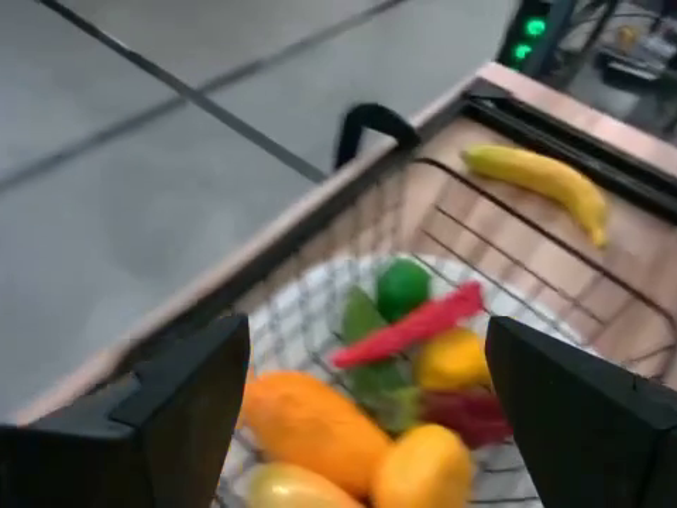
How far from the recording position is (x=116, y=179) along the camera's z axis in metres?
1.678

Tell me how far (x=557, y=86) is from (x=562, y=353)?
2467 mm

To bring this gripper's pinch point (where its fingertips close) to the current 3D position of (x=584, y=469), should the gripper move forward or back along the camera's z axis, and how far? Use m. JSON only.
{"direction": "back", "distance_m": 0.036}

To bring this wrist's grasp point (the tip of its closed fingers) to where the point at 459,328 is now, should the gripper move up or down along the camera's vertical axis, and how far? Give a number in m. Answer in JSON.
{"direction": "down", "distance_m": 0.039}

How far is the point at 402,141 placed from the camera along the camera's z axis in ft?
1.790

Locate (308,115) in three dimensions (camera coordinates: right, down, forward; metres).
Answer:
(-0.139, -0.637, 2.102)

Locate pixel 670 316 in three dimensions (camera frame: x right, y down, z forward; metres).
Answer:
(0.334, 0.063, 0.456)

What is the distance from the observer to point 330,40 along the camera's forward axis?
2588 mm

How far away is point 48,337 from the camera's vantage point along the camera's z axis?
49.55 inches

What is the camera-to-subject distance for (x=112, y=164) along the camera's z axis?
5.672 ft

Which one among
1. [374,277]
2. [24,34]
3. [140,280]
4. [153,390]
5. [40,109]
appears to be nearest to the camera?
[153,390]

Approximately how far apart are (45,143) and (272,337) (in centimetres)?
181.3

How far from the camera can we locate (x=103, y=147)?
1.779 m

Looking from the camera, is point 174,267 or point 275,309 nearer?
point 275,309

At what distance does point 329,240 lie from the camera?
1.502 feet

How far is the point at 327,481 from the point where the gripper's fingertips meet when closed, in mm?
191

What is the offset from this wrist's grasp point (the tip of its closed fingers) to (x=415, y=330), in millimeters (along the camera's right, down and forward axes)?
(48, 37, 231)

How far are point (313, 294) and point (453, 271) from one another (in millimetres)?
142

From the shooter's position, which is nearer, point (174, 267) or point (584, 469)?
point (584, 469)

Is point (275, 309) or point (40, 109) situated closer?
point (275, 309)

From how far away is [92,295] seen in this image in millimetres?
1363

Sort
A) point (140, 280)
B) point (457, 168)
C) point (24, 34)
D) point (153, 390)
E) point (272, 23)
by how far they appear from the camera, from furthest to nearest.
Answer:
point (272, 23), point (24, 34), point (140, 280), point (457, 168), point (153, 390)

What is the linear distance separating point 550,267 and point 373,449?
303mm

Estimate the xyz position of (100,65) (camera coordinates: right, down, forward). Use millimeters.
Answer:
(-1115, -883, 2128)

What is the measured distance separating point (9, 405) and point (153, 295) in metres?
0.449

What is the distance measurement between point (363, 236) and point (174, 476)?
409 mm

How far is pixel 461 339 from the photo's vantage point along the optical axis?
1.164 ft
